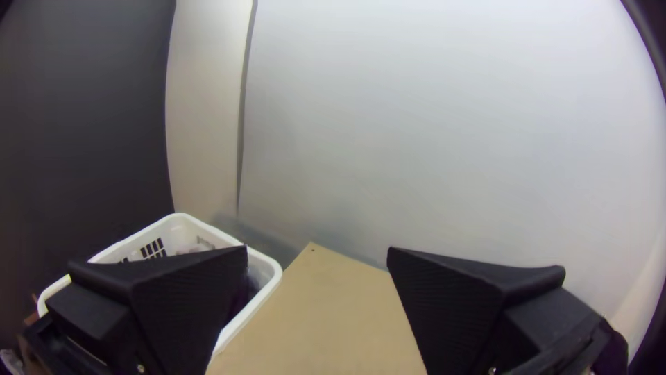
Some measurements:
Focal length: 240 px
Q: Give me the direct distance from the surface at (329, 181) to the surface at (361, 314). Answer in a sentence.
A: The 3D distance between the surface at (329, 181) and the surface at (361, 314) comes to 388 mm.
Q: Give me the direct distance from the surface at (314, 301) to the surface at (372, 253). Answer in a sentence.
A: The 3D distance between the surface at (314, 301) and the surface at (372, 253) comes to 308 mm.
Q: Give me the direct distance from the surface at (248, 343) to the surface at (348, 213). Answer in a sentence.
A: The 3D distance between the surface at (248, 343) and the surface at (348, 213) comes to 462 mm.
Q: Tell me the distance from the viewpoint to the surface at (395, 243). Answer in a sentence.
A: From the lens, the surface at (395, 243) is about 661 mm away.
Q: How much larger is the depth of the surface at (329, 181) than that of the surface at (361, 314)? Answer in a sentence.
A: With the surface at (361, 314) set to zero depth, the surface at (329, 181) sits at 262 mm.
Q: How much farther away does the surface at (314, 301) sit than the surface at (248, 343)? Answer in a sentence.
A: The surface at (314, 301) is farther from the camera than the surface at (248, 343) by 112 mm.
